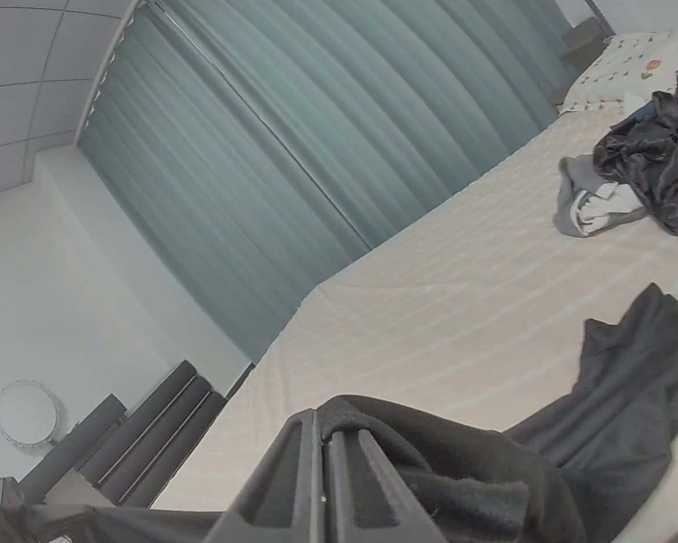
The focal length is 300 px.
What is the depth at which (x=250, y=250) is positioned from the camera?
2148 millimetres

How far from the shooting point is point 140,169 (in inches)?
83.28

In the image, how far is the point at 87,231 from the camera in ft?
6.684

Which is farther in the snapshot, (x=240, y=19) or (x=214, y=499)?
(x=240, y=19)

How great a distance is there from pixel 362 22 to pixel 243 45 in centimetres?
74.7

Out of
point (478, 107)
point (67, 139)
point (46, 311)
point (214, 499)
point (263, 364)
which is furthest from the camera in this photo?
point (67, 139)

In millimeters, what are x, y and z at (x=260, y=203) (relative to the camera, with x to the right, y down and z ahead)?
(-531, -464, 1949)

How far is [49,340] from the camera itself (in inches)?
64.78

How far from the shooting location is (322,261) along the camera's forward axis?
6.633 ft

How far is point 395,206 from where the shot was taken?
1730 millimetres

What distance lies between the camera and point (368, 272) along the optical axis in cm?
127.0

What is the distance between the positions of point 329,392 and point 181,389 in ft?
6.539

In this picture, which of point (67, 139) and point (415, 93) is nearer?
point (415, 93)

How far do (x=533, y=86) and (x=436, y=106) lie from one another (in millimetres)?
541

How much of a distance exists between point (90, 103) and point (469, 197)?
10.332 ft

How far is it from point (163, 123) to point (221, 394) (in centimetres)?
225.3

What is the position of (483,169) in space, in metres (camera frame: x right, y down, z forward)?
(0.797, -0.546, 1.503)

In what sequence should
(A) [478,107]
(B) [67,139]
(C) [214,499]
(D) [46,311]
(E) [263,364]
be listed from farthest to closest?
1. (B) [67,139]
2. (D) [46,311]
3. (A) [478,107]
4. (E) [263,364]
5. (C) [214,499]

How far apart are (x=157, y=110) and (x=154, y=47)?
19.20 inches

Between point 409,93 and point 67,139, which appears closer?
point 409,93

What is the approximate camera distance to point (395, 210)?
1740 mm

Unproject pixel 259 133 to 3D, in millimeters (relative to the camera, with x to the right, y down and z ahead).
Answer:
(-496, -870, 1731)

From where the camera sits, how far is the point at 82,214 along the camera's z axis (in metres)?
2.051
